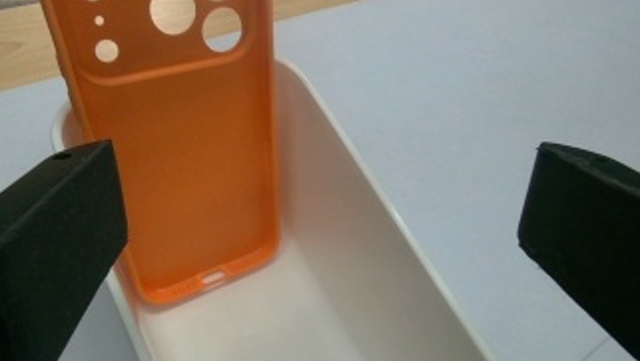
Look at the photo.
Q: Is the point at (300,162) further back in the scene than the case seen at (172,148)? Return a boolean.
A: True
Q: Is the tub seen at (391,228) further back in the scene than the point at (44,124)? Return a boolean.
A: False
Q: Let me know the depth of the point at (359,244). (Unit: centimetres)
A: 18.0
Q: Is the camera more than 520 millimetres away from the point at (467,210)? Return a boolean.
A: False
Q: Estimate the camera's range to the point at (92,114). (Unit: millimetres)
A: 149
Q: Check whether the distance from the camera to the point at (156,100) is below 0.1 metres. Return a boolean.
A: False
